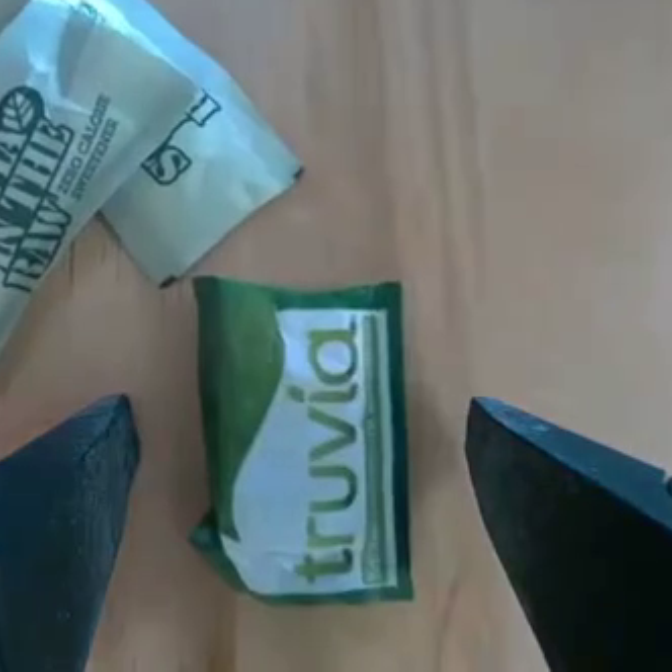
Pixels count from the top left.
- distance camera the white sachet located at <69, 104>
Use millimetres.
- 107 mm
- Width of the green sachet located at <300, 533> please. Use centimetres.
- 3.3 cm
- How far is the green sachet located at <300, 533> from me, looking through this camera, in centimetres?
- 10.6 cm
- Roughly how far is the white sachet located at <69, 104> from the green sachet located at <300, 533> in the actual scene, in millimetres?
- 79 mm
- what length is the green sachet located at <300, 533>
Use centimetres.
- 5.0 cm
